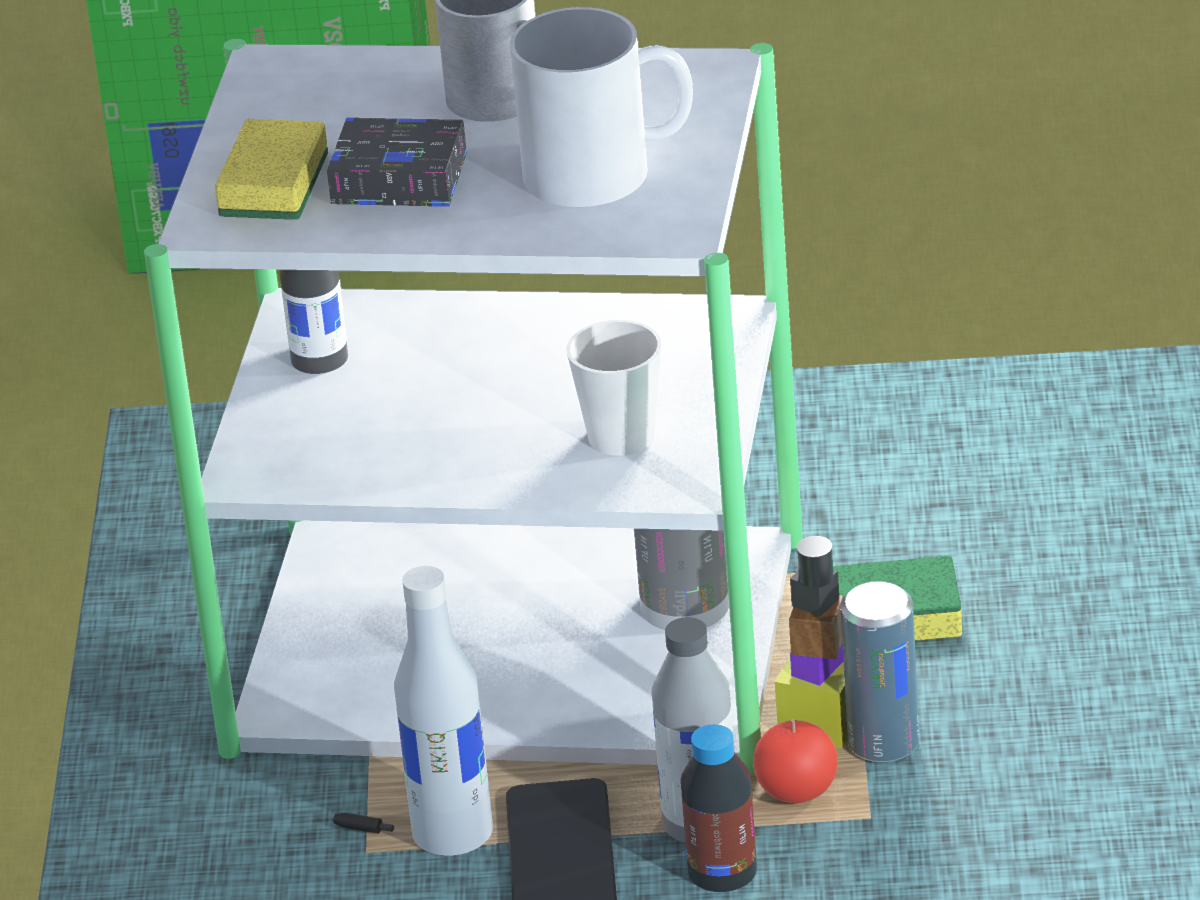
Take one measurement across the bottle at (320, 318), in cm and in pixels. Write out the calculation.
Real span ≈ 4.3 cm
Edge pixels: (286, 323), (343, 316)
Apparent span = sqrt((343 - 286)^2 + (323 - 316)^2) = 57 px
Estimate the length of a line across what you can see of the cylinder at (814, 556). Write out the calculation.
Real span ≈ 3.7 cm
Edge pixels: (813, 536), (816, 586)
Apparent span = sqrt((816 - 813)^2 + (586 - 536)^2) = 50 px
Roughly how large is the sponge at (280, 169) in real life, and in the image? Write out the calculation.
Real span ≈ 6.8 cm
Edge pixels: (223, 167), (319, 171)
Apparent span = sqrt((319 - 223)^2 + (171 - 167)^2) = 96 px
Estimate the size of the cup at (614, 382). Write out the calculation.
Real span ≈ 9.9 cm
Edge pixels: (614, 320), (614, 455)
Apparent span = 455 - 320 = 135 px
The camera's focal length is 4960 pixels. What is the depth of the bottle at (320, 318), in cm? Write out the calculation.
Depth = focal length * real span / apparent span = 4960 * 4.3 / 57 = 374.2 cm
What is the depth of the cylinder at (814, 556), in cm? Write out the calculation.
Depth = focal length * real span / apparent span = 4960 * 3.7 / 50 = 367.0 cm
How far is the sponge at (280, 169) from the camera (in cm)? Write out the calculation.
Depth = focal length * real span / apparent span = 4960 * 6.8 / 96 = 351.3 cm
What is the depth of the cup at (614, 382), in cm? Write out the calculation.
Depth = focal length * real span / apparent span = 4960 * 9.9 / 135 = 363.7 cm
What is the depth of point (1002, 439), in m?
4.004
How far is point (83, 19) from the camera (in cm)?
652.4
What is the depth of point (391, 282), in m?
5.953
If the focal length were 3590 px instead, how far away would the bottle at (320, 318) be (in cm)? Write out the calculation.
Depth = focal length * real span / apparent span = 3590 * 4.3 / 57 = 270.8 cm
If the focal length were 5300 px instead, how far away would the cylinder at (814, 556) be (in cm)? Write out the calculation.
Depth = focal length * real span / apparent span = 5300 * 3.7 / 50 = 392.2 cm
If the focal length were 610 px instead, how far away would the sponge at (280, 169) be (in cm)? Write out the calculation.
Depth = focal length * real span / apparent span = 610 * 6.8 / 96 = 43.2 cm
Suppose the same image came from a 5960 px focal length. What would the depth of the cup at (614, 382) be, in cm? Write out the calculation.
Depth = focal length * real span / apparent span = 5960 * 9.9 / 135 = 437.1 cm
